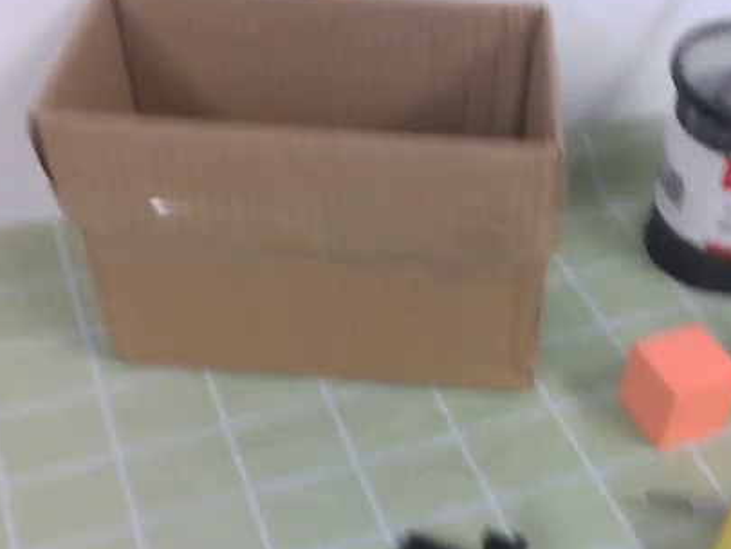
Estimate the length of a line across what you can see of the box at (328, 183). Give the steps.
Physical span ≈ 20.2 cm
Edges: (42, 162), (564, 201)
Span in pixels = √((564 - 42)² + (201 - 162)²) = 523 px
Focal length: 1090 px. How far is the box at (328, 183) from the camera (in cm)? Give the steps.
Depth = focal length × physical span / span in pixels = 1090 × 20.2 / 523 = 42.1 cm
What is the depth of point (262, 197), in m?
0.430
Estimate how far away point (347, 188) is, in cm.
42.2
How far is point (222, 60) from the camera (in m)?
0.507
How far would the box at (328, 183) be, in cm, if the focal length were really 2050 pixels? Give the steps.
Depth = focal length × physical span / span in pixels = 2050 × 20.2 / 523 = 79.2 cm
